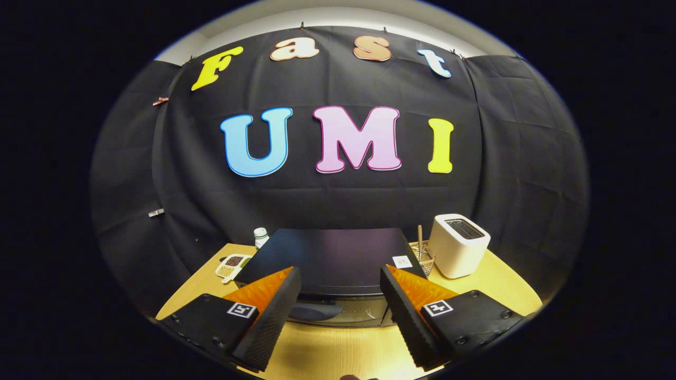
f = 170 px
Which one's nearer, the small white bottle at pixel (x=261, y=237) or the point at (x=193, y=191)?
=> small white bottle at pixel (x=261, y=237)
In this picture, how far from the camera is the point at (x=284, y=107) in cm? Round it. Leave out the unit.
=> 62
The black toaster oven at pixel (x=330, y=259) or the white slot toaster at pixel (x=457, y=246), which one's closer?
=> black toaster oven
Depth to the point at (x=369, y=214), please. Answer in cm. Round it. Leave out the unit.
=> 78
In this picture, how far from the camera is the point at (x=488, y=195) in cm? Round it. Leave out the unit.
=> 76
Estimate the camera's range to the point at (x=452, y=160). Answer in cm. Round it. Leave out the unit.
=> 75
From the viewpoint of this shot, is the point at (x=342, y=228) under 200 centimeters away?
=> yep
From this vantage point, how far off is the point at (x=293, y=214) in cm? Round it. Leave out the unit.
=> 75
